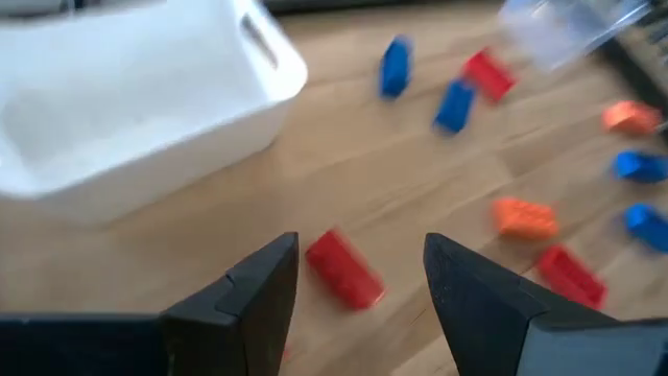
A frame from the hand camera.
Prompt: how wide the blue block near 451,119 is? Round it.
Response: About 0.03 meters

Prompt: The blue brick near 395,64, length end to end? Round it.
Response: About 0.07 meters

Prompt: What's the overall length of the red block near 337,262? Round it.
Response: About 0.06 meters

Prompt: Estimate how far the blue brick near 395,64 lies from the red block near 337,262 in the physical scene. Round it.
Response: About 0.23 meters

